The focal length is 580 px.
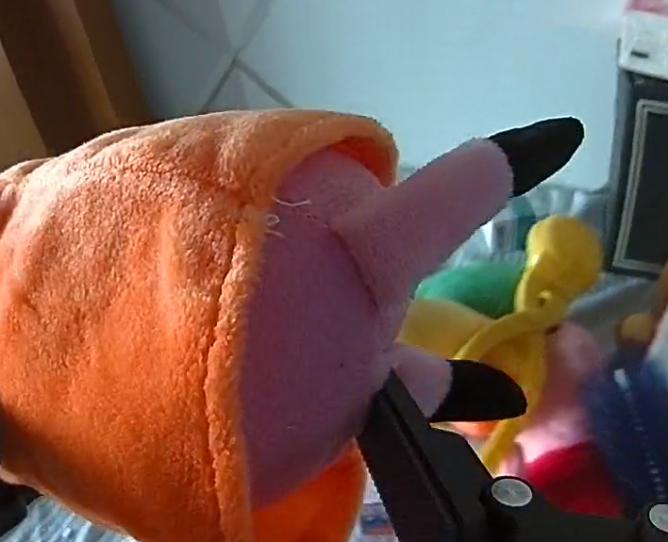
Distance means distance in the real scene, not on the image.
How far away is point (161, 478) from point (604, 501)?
0.770 ft

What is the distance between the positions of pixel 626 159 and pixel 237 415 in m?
0.406

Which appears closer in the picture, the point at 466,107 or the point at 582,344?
the point at 582,344

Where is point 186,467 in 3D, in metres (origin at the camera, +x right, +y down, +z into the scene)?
(-0.021, 0.030, 0.084)

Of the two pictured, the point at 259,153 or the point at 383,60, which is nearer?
the point at 259,153

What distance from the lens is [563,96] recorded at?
0.509 meters

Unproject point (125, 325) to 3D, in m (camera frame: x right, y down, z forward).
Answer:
(-0.032, 0.009, 0.088)

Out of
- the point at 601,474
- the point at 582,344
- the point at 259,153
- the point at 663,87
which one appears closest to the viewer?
the point at 259,153

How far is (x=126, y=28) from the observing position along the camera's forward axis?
621 mm

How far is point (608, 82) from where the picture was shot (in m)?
0.480

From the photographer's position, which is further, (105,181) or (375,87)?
(375,87)

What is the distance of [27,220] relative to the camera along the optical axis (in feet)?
0.329

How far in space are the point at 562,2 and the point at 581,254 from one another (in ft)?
0.877

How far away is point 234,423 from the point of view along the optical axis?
3.25 inches

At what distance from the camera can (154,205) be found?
0.092 meters

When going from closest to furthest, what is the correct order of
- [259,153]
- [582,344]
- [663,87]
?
[259,153], [582,344], [663,87]

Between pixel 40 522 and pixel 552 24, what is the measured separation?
58.5 centimetres

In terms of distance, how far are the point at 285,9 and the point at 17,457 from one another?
53.9cm

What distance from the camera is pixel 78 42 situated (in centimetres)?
58.7

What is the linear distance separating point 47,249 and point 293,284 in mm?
45

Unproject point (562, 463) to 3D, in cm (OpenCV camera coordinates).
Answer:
(11.7, 9.5, 26.4)

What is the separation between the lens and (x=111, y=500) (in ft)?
0.295

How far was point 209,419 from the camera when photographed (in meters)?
0.082
